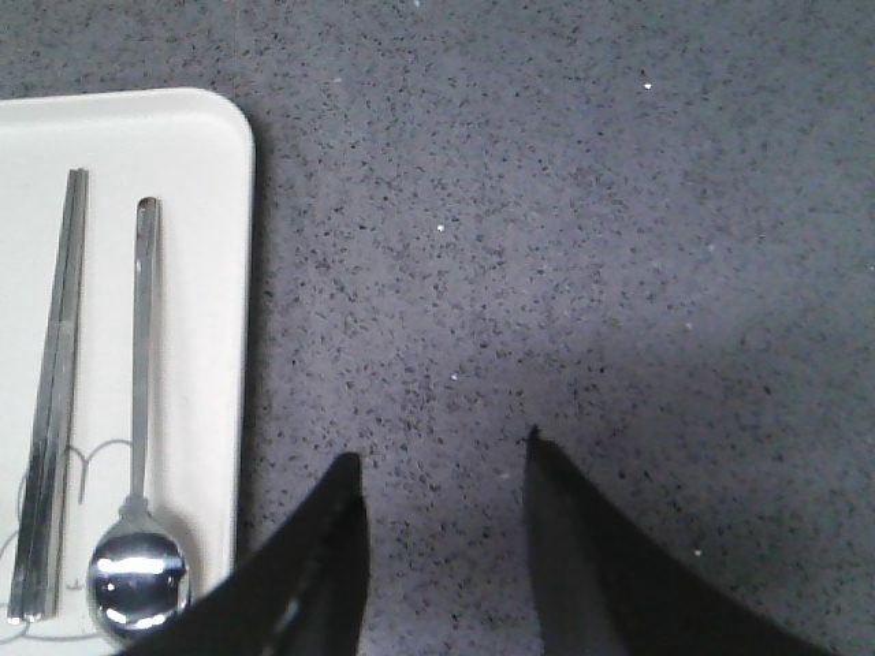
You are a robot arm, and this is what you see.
> When listing objects in order starting from the image's right edge, does the slim shiny metal utensil at (37, 552) come after or before the gripper?
after
> If this photo were mirrored side-to-side, on which side of centre would the spoon handle at (146, 208) be: left or right?
right
